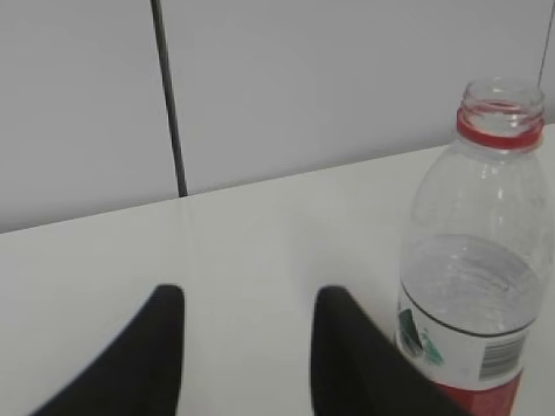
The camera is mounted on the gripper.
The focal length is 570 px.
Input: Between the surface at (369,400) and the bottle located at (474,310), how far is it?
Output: roughly 178 millimetres
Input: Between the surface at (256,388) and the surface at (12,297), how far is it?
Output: roughly 215 millimetres
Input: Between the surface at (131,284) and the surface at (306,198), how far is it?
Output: roughly 184 millimetres
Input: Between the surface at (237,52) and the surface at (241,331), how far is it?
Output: roughly 245 millimetres
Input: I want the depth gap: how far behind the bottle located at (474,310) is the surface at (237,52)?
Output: roughly 261 millimetres
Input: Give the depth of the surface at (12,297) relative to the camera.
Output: roughly 453 millimetres
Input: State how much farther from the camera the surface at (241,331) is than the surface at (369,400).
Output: roughly 335 millimetres
